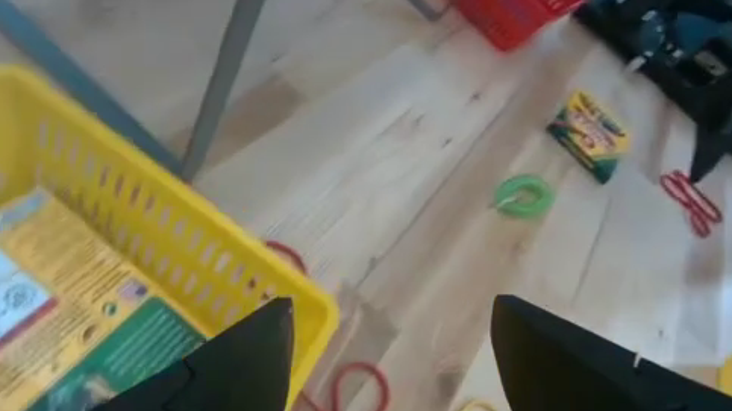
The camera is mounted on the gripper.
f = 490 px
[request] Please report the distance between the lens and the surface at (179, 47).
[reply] 29.8 cm
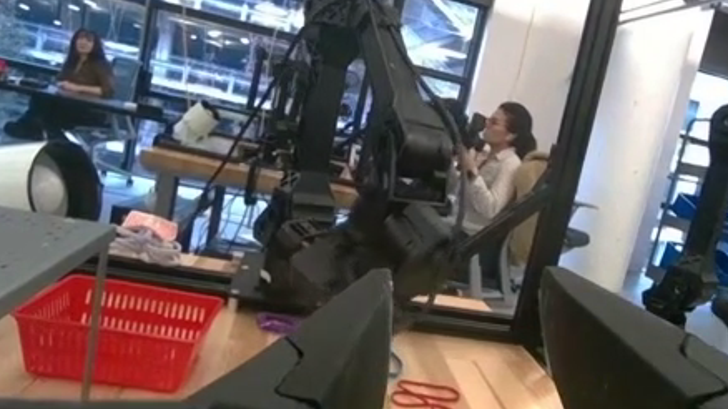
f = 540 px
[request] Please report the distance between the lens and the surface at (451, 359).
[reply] 68.4 cm
